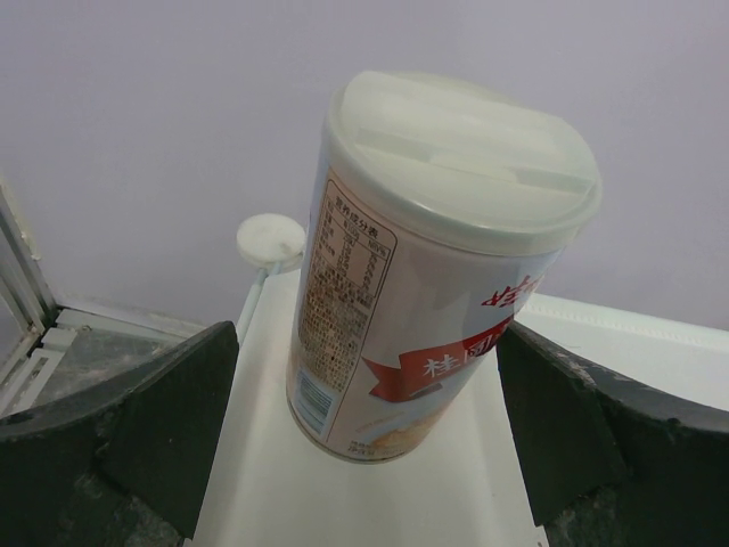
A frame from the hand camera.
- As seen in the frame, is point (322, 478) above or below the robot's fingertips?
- below
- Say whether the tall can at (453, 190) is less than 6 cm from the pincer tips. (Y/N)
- N
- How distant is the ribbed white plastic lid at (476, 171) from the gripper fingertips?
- roughly 75 mm
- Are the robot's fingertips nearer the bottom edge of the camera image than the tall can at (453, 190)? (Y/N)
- Y
